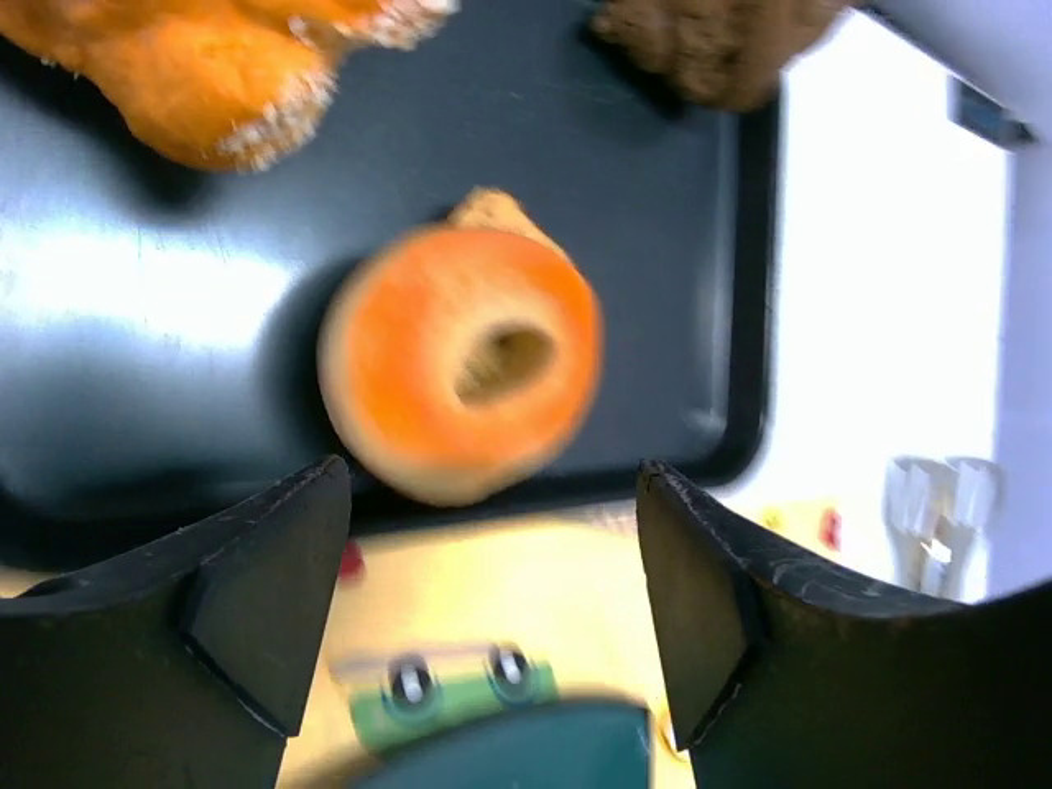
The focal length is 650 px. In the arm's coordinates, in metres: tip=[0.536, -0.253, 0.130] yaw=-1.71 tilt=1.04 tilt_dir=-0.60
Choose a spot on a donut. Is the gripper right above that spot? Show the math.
Donut: at (461, 362)
Where the gripper would land: (406, 459)
Gap right in the picture ≈ 0.016 m
Gap up in the picture ≈ 0.029 m
Picture right, in the arm's axes = (cos(yaw), sin(yaw)) = (cos(-1.71), sin(-1.71)) = (-0.139, -0.990)
Picture up, in the arm's axes = (-sin(yaw), cos(yaw)) = (0.990, -0.139)
Move = gap right × picture right + gap up × picture up = 0.016 × (-0.139, -0.990) + 0.029 × (0.990, -0.139) = (0.026, -0.020) m
Target = tip + move = (0.536, -0.253) + (0.026, -0.020) = (0.562, -0.273) m
Distance to move = √(0.026² + (-0.020)²) = 0.033 m
Lined up (within 0.02 m)? 0.033 ≥ 0.02, so no
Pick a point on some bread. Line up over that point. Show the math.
Bread: at (715, 46)
Where the gripper would land: (406, 459)
Gap right in the picture ≈ 0.141 m
Gap up in the picture ≈ 0.164 m
Picture right, in the arm's axes = (cos(yaw), sin(yaw)) = (cos(-1.71), sin(-1.71)) = (-0.139, -0.990)
Picture up, in the arm's axes = (-sin(yaw), cos(yaw)) = (0.990, -0.139)
Move = gap right × picture right + gap up × picture up = 0.141 × (-0.139, -0.990) + 0.164 × (0.990, -0.139) = (0.143, -0.162) m
Target = tip + move = (0.536, -0.253) + (0.143, -0.162) = (0.679, -0.415) m
Distance to move = √(0.143² + (-0.162)²) = 0.216 m
Lined up to begin with (within 0.02 m)? 0.216 ≥ 0.02, so no
